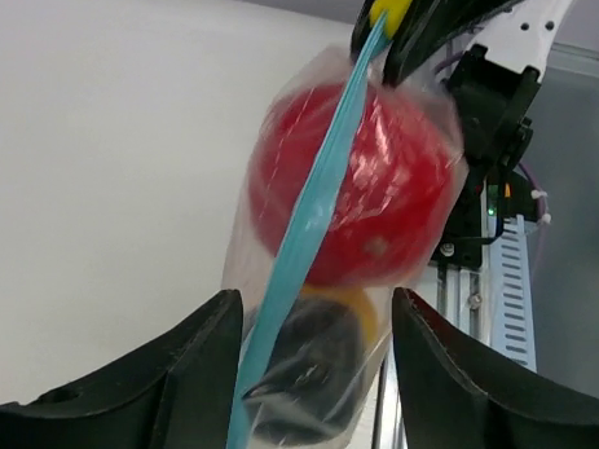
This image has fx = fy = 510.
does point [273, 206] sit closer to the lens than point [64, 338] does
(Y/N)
Y
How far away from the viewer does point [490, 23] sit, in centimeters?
~40.6 centimetres
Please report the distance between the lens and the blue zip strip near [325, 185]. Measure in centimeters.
~13.9 centimetres
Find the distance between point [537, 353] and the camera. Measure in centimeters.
~42.7 centimetres
